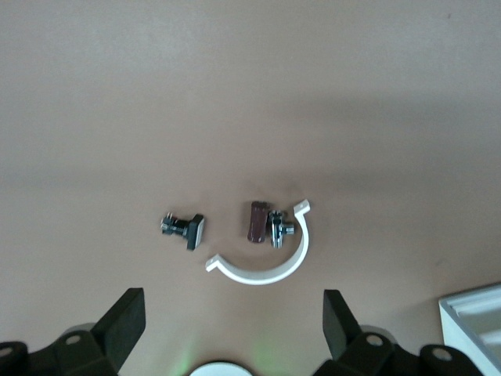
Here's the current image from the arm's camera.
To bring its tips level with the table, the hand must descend 12.1 in.
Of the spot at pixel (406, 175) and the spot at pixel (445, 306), the spot at pixel (445, 306) is higher.
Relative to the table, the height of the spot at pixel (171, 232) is 0.7 in.
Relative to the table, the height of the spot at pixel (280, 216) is 0.6 in.
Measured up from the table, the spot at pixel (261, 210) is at 1.0 in.
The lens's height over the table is 17.2 in.
